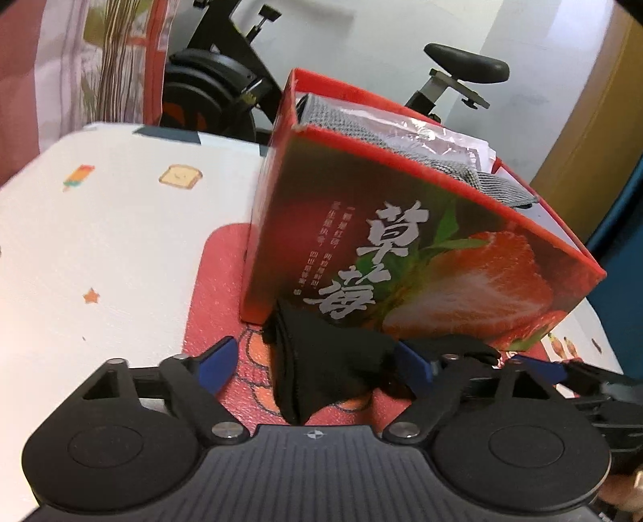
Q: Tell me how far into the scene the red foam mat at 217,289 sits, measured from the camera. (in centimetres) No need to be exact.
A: 20cm, roughly.
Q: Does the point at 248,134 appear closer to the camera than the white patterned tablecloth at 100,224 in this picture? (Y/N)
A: N.
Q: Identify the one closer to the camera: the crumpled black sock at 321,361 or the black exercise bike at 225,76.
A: The crumpled black sock, it seems.
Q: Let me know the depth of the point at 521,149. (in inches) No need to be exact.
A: Its depth is about 24in.
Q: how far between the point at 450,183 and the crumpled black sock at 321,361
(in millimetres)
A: It's about 110mm.
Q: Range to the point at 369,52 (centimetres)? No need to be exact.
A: That's 80cm.
